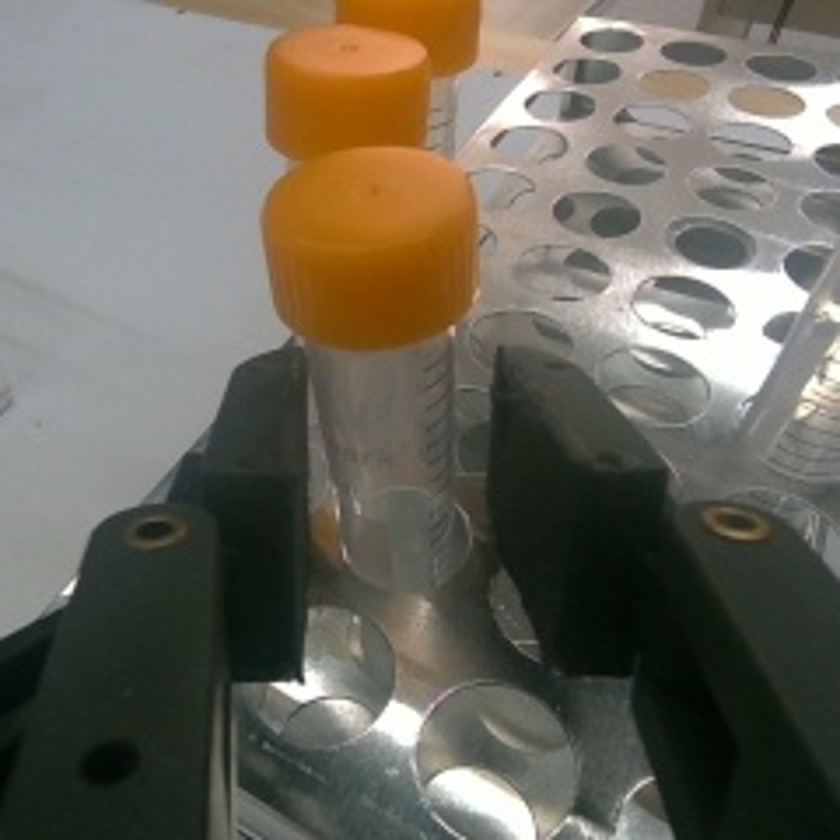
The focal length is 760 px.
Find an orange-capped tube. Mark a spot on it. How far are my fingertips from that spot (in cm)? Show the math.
Where the fingertips would meet: pixel (405, 464), depth: about 11.2 cm
Orange-capped tube: pixel (344, 71), depth: about 8.9 cm
Ahead = object depth - fingertip depth = 8.9 - 11.2 = -2.3 cm
Right of the fingertips: about -0.9 cm
Down from the fingertips: about -4.7 cm
Distance = sqrt(ahead^2 + right^2 + down^2) = sqrt((-2.3)^2 + (-0.9)^2 + (-4.7)^2) = 5.3 cm
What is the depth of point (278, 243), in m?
0.064
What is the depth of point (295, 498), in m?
0.074
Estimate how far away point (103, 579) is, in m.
0.064
